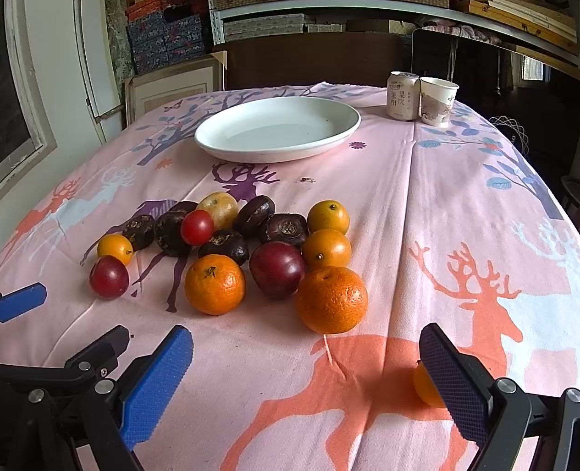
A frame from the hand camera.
What is the distance between the camera and the empty white plate at (278, 130) in meters? Answer in JSON.

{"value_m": 0.448}

How far away does point (428, 441) sit from the point where this was shot in meters? Answer in JSON.

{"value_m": 0.115}

Point (454, 276) is how far from the camera in meters? Answer in JSON.

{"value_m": 0.206}

Judging by depth only, is point (198, 307) nearer to the viewer than point (289, 166)? Answer in JSON.

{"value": true}

how far away is point (266, 73) from the camera in this shot
I need it in meters. Answer in JSON.

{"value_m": 1.192}

Depth reading at point (424, 25) in meters? Answer in JSON.

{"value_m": 0.950}

